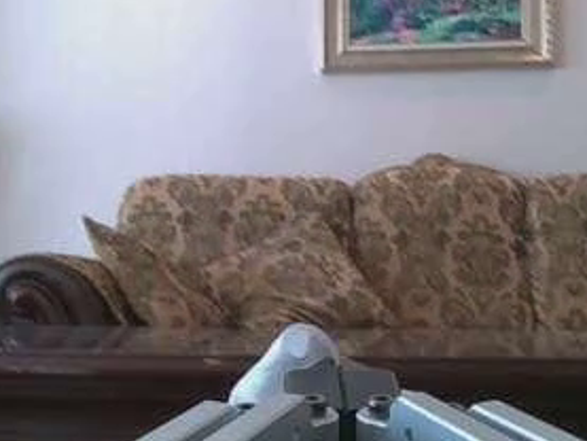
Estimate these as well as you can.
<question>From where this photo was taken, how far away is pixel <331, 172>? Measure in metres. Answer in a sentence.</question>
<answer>The depth is 2.90 metres.</answer>
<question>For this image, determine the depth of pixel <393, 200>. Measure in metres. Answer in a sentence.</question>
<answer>The camera is 2.59 metres from pixel <393, 200>.</answer>
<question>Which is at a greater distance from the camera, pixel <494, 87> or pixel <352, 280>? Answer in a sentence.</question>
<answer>I'd go with pixel <494, 87>.</answer>
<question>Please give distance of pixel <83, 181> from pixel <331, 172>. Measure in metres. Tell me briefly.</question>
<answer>About 0.90 metres.</answer>
